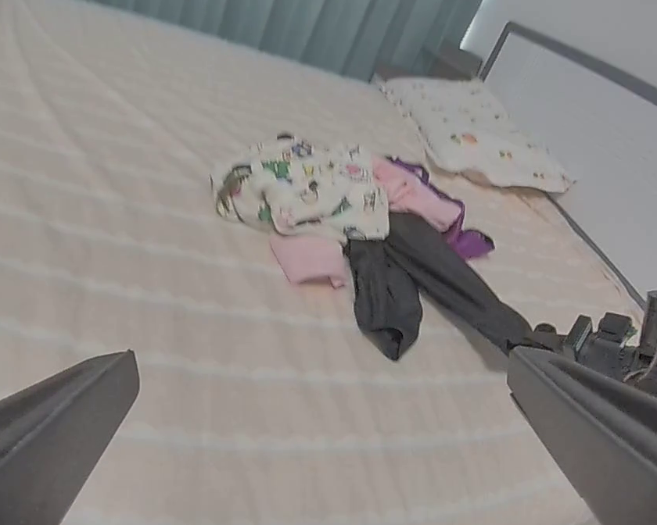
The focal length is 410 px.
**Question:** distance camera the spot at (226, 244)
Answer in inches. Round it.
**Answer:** 21

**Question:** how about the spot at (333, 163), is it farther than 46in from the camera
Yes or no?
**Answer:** No

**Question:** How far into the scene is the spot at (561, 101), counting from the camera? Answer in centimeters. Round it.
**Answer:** 110

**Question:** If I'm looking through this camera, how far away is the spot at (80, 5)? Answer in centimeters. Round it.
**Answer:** 103

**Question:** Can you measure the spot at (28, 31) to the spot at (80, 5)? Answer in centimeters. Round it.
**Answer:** 40

